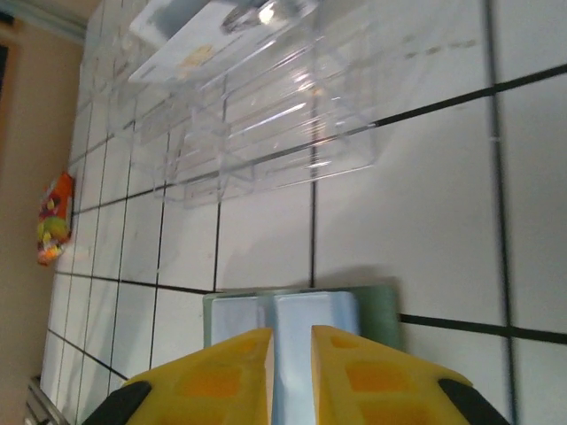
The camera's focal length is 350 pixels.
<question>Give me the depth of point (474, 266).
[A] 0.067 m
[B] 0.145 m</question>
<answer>B</answer>
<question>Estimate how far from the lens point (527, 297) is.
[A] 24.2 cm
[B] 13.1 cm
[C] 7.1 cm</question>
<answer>B</answer>
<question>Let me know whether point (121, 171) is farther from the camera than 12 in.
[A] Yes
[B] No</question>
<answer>A</answer>
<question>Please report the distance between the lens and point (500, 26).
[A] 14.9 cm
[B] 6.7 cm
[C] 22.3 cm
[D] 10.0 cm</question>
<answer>A</answer>
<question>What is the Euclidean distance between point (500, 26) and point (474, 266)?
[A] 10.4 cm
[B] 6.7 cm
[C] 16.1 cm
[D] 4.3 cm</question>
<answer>A</answer>
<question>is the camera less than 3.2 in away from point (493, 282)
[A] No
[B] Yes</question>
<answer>A</answer>
